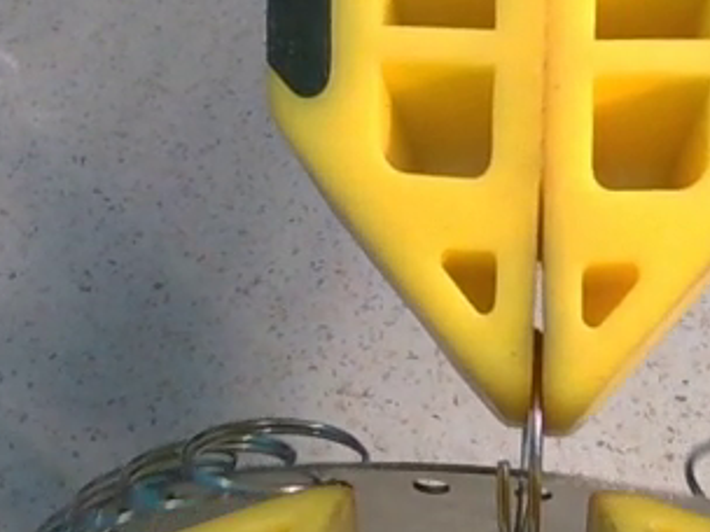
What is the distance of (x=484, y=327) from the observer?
8.1cm

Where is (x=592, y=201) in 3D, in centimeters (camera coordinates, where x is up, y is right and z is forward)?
(0.6, 2.1, 7.8)

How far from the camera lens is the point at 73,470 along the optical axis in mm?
337

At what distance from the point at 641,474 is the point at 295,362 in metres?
0.13

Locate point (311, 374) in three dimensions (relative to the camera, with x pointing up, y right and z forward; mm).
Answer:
(-40, -15, 347)

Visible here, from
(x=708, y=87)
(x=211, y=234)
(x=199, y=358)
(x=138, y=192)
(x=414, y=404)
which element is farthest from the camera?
(x=138, y=192)

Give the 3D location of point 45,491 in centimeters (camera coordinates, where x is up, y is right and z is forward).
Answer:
(-7.8, -10.6, 33.3)

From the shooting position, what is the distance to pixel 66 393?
14.20 inches

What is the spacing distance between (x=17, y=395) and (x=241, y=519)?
303 millimetres

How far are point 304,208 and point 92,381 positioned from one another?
113mm

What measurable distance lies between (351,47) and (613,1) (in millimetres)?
24

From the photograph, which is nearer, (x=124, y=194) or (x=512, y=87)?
(x=512, y=87)

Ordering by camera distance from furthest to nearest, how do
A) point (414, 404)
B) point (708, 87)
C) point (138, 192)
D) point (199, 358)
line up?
point (138, 192), point (199, 358), point (414, 404), point (708, 87)

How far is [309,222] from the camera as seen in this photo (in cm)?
40.0

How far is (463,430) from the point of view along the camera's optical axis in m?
0.32

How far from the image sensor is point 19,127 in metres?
0.48

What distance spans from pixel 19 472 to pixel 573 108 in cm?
30.9

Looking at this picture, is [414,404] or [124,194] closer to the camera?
[414,404]

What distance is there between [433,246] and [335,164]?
11 millimetres

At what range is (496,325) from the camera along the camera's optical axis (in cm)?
8.1

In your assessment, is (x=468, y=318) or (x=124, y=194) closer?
(x=468, y=318)

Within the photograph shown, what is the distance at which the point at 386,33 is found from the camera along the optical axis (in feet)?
0.26

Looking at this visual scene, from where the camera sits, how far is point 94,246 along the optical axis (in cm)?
41.3
